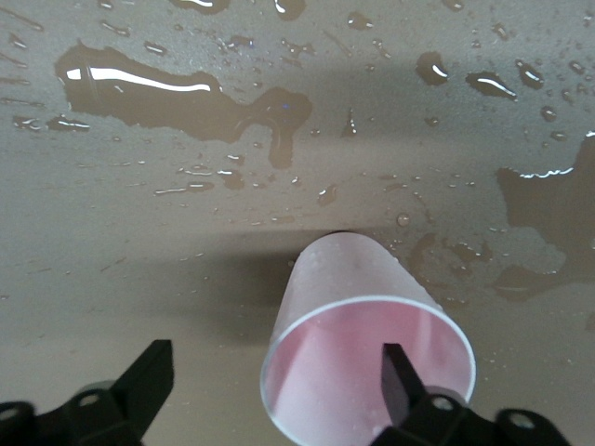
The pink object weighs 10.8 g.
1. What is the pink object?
A cup
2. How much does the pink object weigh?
The pink object weighs 10.8 g.
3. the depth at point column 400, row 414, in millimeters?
approx. 122 mm
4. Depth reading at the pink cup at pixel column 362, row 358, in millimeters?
approx. 186 mm
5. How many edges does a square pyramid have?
Eight edges
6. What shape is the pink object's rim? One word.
Round
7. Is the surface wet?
Yes, there are drops and puddles of liquid on it.
